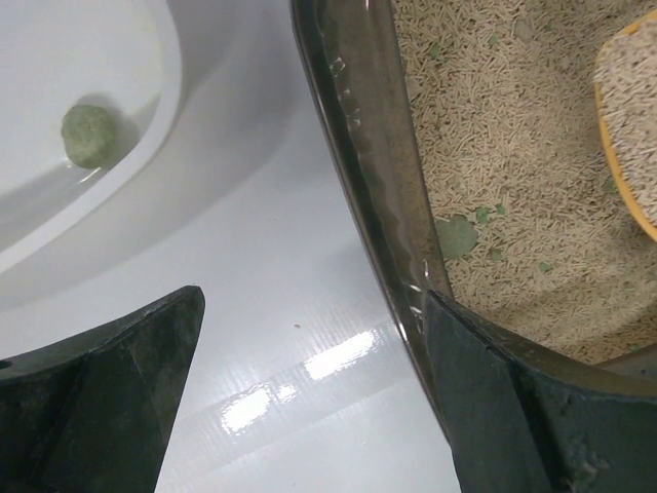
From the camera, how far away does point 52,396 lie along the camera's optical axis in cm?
7.2

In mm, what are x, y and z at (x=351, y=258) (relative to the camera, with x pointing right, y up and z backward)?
(17, -6, -278)

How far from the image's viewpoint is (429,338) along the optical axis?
139 mm

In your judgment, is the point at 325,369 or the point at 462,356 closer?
the point at 462,356

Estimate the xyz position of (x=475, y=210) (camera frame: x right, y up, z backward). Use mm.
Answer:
(95, 25, -256)

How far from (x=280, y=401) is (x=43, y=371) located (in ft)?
0.79

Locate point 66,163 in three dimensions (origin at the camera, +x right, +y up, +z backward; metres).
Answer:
(-0.167, 0.055, -0.254)

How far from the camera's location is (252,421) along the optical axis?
29.6cm

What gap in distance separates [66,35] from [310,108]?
0.502 feet

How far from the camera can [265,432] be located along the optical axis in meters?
0.30

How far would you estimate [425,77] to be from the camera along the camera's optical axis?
233 mm

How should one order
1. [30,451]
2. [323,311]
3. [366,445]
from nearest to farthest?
1. [30,451]
2. [323,311]
3. [366,445]

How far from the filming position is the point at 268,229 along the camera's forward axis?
0.27 metres

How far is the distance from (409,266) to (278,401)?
15.7 centimetres

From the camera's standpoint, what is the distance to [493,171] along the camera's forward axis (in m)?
0.25

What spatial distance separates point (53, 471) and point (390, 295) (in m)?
0.17

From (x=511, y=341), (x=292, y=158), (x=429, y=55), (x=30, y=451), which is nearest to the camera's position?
(x=30, y=451)

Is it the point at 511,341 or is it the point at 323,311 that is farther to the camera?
the point at 323,311

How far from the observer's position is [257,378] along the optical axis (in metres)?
0.29

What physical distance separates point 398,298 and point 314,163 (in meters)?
0.11

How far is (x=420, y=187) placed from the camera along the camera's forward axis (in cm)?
18.4

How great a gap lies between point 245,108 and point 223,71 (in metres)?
0.03
